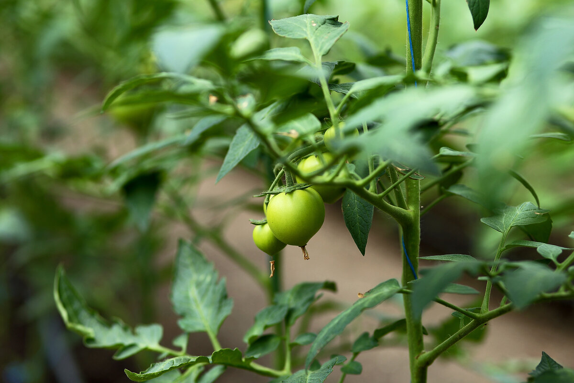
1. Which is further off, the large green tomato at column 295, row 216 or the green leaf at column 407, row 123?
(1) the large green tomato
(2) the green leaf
(1)
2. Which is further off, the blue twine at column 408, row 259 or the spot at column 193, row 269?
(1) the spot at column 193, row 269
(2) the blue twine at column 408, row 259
(1)
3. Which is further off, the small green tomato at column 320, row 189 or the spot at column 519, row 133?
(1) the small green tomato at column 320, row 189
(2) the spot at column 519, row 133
(1)
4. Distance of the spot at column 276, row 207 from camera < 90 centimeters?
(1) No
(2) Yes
(2)
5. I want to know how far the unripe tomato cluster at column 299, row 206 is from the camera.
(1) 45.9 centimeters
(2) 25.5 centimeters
(1)
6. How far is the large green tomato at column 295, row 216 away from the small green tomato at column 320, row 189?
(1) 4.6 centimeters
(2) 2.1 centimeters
(1)
